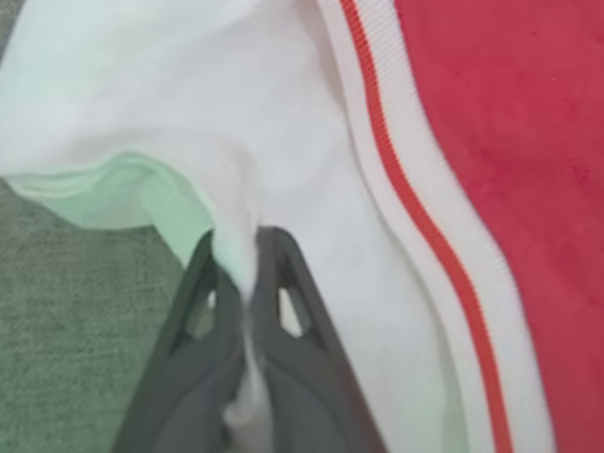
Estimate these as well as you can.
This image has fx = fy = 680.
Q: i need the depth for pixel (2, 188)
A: 11.6 cm, roughly.
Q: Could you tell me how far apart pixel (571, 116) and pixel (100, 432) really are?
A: About 11.6 cm apart.
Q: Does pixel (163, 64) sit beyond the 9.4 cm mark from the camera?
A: yep
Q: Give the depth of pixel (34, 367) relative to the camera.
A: Somewhere near 11.6 cm.
